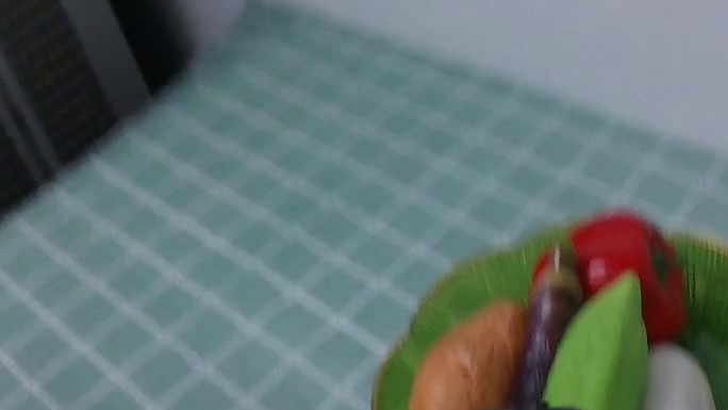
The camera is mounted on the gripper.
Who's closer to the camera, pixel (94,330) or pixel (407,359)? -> pixel (407,359)
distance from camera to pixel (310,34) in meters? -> 1.134
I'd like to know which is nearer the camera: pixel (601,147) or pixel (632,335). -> pixel (632,335)
